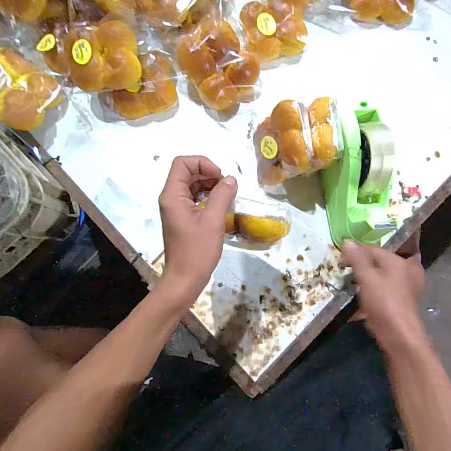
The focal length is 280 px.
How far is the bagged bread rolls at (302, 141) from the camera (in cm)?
41.6
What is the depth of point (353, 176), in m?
0.362
